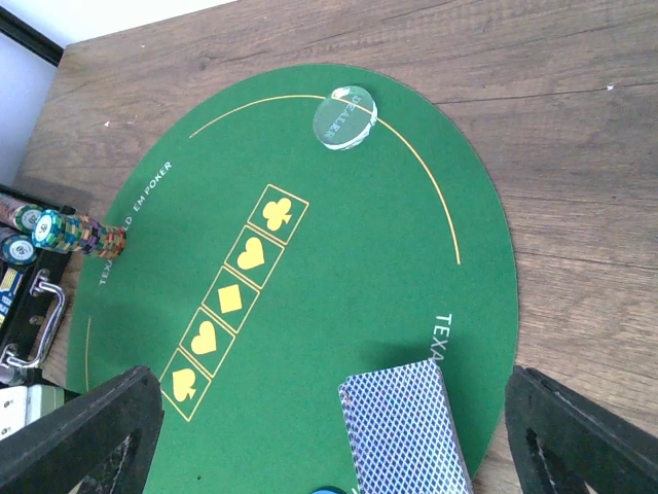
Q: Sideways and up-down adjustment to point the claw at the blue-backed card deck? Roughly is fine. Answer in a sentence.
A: The horizontal and vertical correction to target the blue-backed card deck is 5 cm right and 13 cm down.
